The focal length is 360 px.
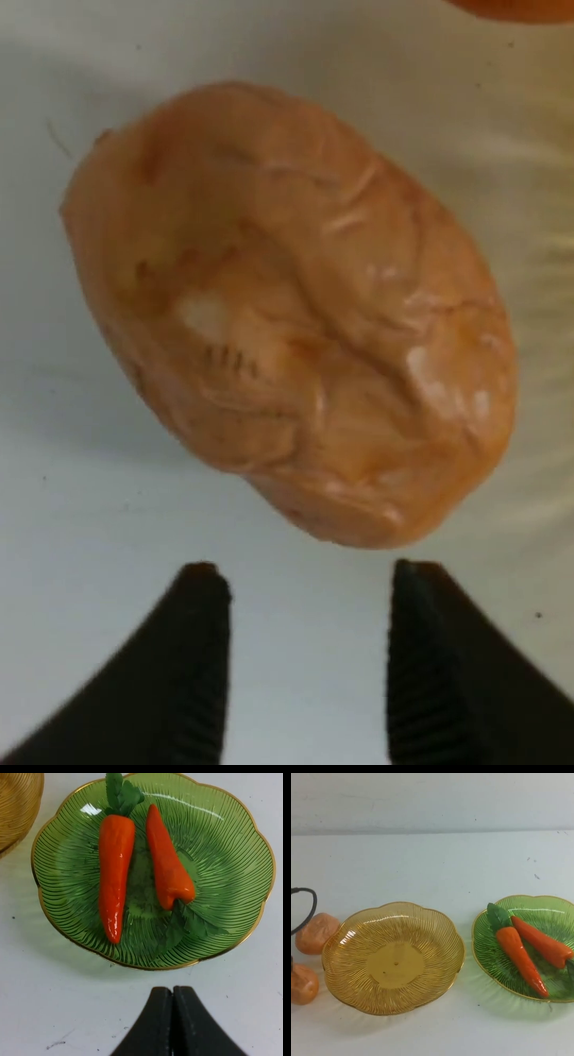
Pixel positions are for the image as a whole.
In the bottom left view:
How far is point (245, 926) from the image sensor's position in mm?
345

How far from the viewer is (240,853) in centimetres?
40.4

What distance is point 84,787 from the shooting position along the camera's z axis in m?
0.41

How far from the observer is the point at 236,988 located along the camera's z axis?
34.8 cm

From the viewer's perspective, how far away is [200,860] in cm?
41.6

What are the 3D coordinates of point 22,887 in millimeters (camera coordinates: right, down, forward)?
(-130, -29, 399)

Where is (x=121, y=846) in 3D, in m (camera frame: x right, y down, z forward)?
(-0.021, -0.073, 0.380)

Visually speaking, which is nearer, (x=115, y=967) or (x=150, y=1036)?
(x=150, y=1036)

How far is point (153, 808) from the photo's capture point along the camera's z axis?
0.43 metres

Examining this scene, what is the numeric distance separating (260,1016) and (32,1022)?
8.42 inches

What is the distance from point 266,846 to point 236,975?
14.4cm

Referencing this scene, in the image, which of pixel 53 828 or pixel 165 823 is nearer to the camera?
pixel 53 828

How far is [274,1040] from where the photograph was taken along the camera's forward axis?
12.79 inches

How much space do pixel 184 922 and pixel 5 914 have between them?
0.19 m

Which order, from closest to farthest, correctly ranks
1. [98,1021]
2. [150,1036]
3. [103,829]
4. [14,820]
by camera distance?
1. [150,1036]
2. [98,1021]
3. [103,829]
4. [14,820]

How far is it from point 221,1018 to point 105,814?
265 millimetres

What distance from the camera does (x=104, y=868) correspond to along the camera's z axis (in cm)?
37.6
